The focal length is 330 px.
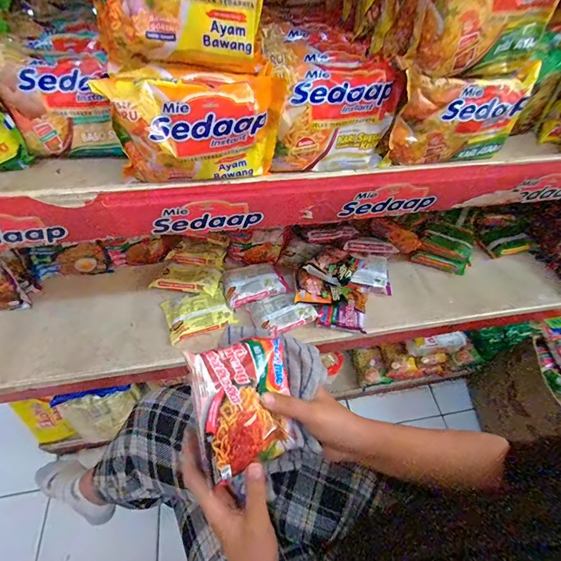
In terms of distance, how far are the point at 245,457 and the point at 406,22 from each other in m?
0.431

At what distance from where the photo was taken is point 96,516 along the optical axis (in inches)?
26.47

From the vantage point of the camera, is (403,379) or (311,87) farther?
(403,379)

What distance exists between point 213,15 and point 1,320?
0.695 metres

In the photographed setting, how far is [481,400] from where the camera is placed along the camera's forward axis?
1042 mm

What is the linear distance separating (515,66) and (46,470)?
1.140m

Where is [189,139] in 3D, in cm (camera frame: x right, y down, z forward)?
(-8.0, -12.4, 28.9)

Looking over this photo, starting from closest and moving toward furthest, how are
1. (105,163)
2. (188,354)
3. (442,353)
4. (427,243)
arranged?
(188,354), (105,163), (427,243), (442,353)

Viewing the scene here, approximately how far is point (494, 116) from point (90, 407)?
975 millimetres

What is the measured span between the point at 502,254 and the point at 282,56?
0.787 metres

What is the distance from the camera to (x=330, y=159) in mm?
360

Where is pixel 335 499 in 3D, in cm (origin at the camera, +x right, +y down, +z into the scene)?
(6.8, 26.8, 39.6)

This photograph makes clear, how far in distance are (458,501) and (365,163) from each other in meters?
0.424

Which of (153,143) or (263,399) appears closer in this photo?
(153,143)

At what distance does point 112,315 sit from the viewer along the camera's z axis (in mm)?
687

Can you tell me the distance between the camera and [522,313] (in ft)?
2.581

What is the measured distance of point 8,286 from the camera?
2.159ft

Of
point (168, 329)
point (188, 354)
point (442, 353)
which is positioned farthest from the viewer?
point (442, 353)

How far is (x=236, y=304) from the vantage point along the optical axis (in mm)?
705

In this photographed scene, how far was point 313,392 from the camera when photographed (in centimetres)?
34.5

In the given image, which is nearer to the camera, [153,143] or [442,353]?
[153,143]

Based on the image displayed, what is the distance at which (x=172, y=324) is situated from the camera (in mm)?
683

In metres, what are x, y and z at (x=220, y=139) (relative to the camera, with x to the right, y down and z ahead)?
(-0.054, -0.126, 0.295)
